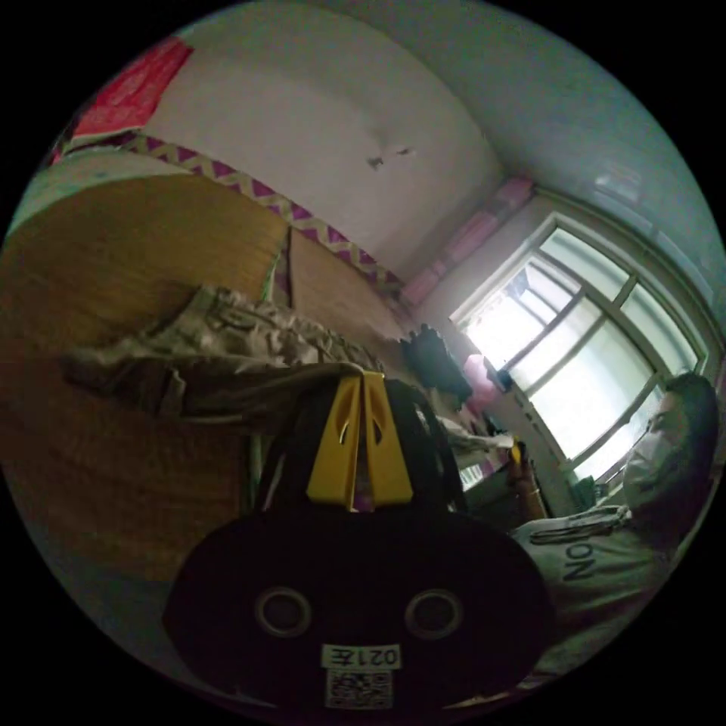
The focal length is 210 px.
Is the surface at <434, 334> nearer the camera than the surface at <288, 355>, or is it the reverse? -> It looks like the surface at <288, 355> is nearer.
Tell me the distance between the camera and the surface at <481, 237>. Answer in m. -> About 2.09 meters from the camera.
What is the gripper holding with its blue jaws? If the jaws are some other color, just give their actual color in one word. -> Yellow
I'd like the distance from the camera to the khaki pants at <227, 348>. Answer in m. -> Roughly 0.40 meters from the viewpoint.
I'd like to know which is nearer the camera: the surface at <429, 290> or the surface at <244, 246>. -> The surface at <244, 246>.
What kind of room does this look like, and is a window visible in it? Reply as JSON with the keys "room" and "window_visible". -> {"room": "bedroom", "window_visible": true}
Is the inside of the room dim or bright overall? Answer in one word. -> Dim
